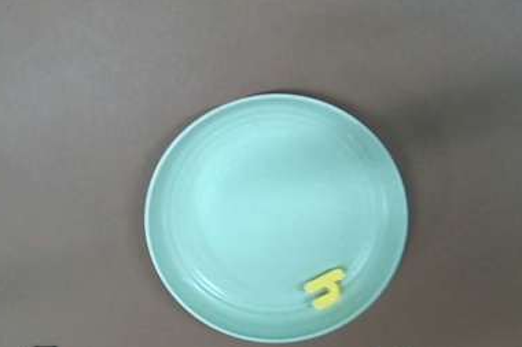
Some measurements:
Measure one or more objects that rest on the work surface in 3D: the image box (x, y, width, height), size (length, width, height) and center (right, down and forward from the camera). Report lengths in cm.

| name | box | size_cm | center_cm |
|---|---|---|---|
| turquoise plate | [144, 95, 264, 248] | [19.3, 19.3, 2.3] | [1.1, 3.7, 41.9] |

